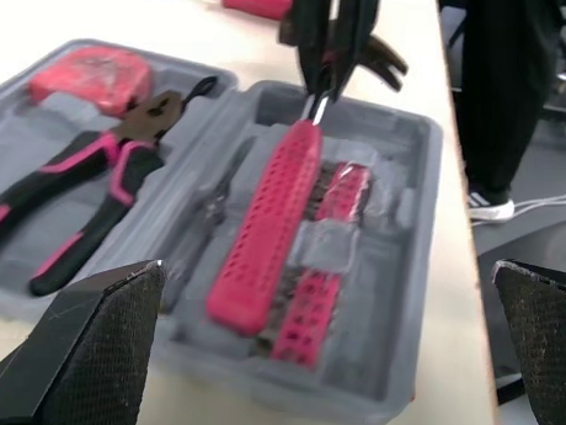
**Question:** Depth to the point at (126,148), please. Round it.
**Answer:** 25 cm

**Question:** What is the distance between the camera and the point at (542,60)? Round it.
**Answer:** 109 cm

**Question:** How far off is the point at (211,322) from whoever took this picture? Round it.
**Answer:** 18 cm

